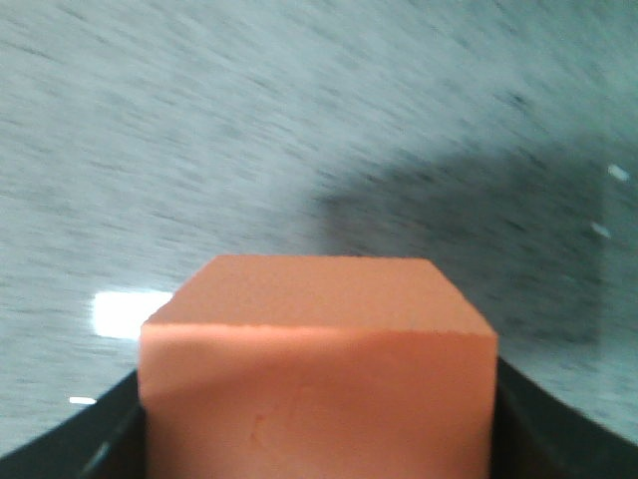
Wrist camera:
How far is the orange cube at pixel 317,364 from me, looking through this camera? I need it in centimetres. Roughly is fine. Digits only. 8
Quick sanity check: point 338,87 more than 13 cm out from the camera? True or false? true
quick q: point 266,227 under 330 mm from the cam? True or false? true
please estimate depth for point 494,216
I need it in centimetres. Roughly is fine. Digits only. 17
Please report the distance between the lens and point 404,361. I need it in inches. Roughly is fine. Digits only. 3
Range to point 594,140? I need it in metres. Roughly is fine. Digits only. 0.16
